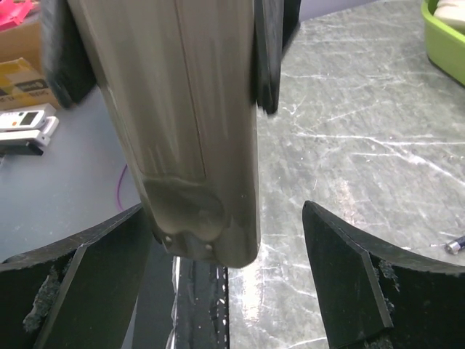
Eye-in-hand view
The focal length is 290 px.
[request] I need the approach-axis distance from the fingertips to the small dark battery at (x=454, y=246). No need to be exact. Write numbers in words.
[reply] Five centimetres.
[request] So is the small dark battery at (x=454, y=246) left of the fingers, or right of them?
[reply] Right.
